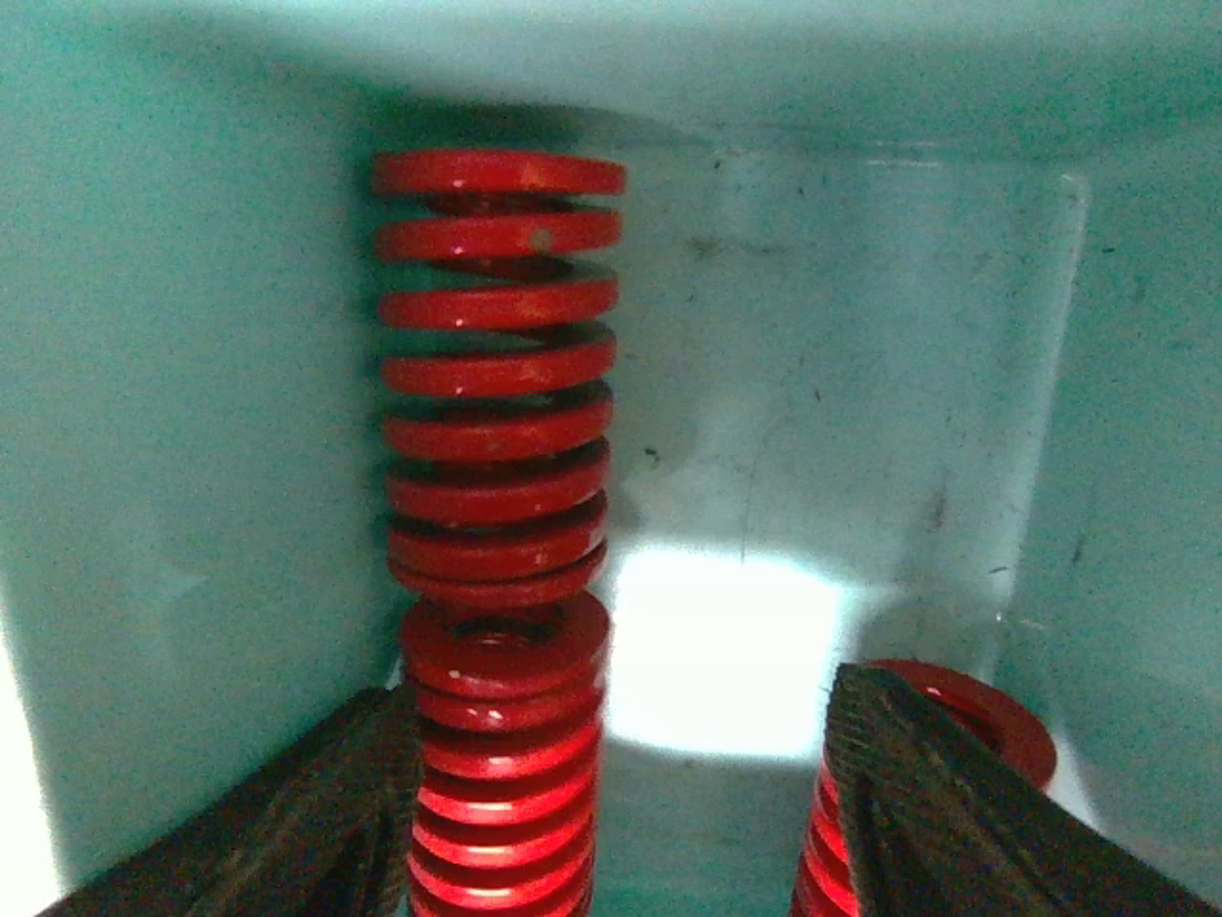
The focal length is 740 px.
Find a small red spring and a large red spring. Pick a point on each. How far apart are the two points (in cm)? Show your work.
Small red spring: pixel (1003, 725), depth ≈ 10.2 cm
Large red spring: pixel (493, 488), depth ≈ 8.1 cm
Gap in the image plane ≈ 7.5 cm
Depth gap = 10.2 - 8.1 = 2.1 cm
Distance = √(gap in the image plane² + depth gap²) = √(7.5² + 2.1²) = 7.8 cm
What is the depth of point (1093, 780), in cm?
10.1
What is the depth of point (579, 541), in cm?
8.6
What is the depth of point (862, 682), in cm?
8.8
